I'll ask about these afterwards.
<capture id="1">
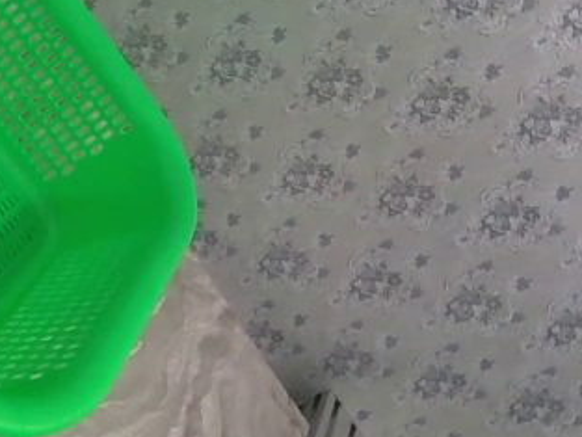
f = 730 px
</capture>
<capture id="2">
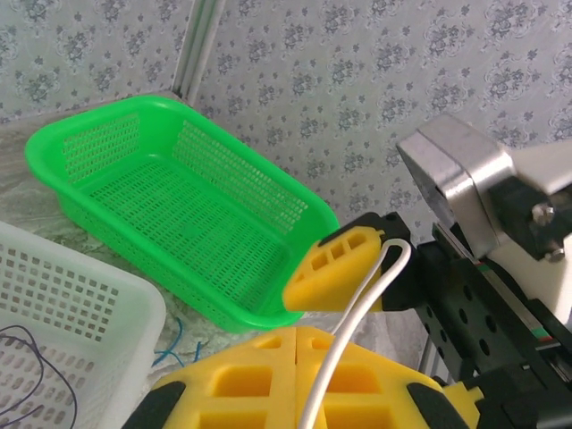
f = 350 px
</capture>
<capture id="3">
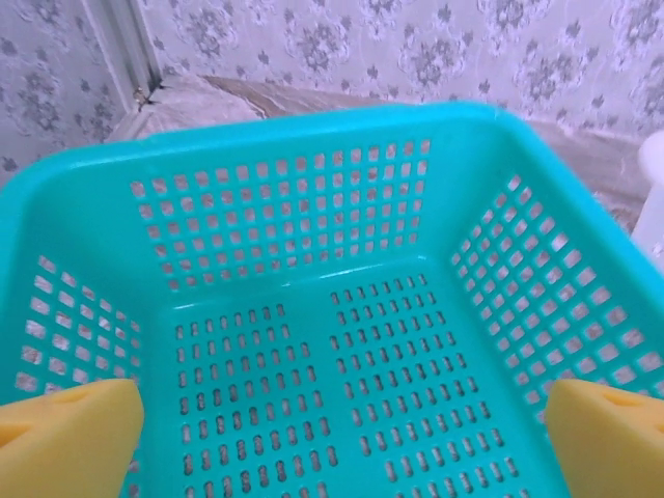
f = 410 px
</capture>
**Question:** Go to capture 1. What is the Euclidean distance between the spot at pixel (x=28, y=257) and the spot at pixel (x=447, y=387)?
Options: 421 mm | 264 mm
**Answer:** 421 mm

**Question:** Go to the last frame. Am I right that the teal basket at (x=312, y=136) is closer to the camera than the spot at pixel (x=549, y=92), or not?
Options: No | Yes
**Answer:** Yes

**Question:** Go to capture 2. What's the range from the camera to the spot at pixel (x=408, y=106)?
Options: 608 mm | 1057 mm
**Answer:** 608 mm

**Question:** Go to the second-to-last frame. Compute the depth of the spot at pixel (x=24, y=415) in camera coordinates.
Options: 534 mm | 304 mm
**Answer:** 304 mm

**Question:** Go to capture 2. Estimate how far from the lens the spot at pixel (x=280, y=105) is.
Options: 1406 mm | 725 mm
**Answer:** 725 mm

